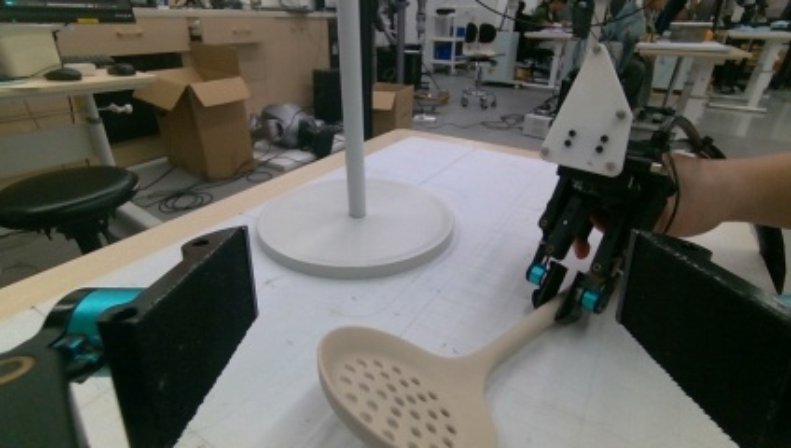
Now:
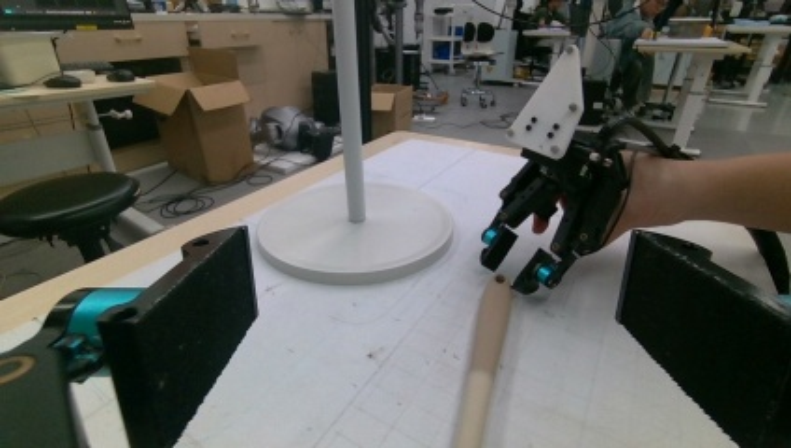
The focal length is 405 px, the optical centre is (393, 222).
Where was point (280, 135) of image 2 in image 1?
[281, 132]
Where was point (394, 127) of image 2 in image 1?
[395, 126]
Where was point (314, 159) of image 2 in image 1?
[313, 157]
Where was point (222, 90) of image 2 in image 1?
[223, 86]
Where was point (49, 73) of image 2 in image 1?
[49, 66]
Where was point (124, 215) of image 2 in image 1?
[122, 209]
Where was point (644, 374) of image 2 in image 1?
[644, 371]
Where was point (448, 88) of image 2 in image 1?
[449, 88]
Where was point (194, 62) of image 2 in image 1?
[196, 58]
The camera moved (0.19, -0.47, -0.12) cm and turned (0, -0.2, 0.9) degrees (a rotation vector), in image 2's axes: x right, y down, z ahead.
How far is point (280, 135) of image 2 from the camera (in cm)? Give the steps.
Match in image 1: (281, 132)
Lens distortion: small
With the camera's turn undone = (281, 132) rotated by (0, 0.2, -0.9) degrees = (281, 134)
Parallax in x = 281 - 280 = 1 px, too small to triangulate
Depth: about 250.8 cm
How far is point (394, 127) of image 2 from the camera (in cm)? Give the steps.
Match in image 1: (395, 126)
Lens distortion: small
With the camera's turn undone = (395, 126) rotated by (0, 0.2, -0.9) degrees = (395, 126)
Parallax in x = 395 - 394 = 1 px, too small to triangulate
Depth: about 250.4 cm
